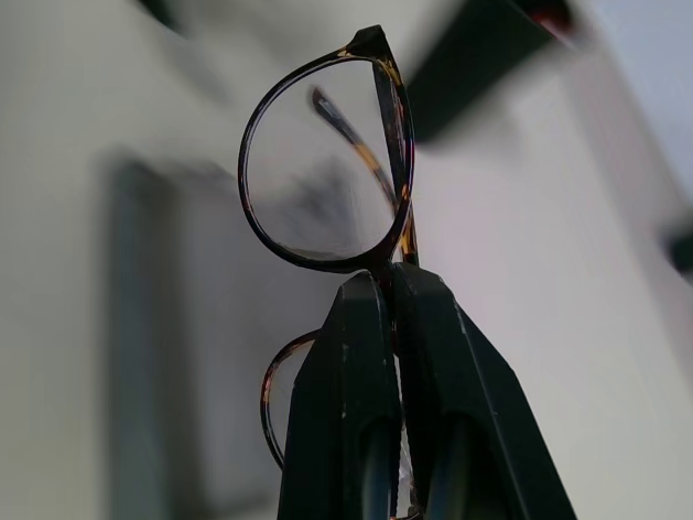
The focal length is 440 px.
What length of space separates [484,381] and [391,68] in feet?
0.25

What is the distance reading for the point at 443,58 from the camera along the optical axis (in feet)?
0.83

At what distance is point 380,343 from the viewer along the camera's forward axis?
68 millimetres

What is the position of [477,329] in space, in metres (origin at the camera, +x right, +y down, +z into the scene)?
(0.022, 0.012, 0.073)

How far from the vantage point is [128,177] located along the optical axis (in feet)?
0.66

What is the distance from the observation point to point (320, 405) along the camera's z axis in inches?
2.43

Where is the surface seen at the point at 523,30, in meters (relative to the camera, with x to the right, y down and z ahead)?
(0.089, -0.115, 0.217)

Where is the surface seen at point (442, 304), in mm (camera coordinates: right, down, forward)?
(16, 8, 74)

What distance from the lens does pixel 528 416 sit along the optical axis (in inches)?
2.42

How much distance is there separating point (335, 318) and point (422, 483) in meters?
0.03

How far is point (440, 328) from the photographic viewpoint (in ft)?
0.23

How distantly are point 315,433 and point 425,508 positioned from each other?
2.2 centimetres

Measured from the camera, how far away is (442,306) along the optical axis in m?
0.07

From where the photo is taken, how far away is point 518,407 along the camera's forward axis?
6.2 cm

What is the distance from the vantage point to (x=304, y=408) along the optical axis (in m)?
0.06
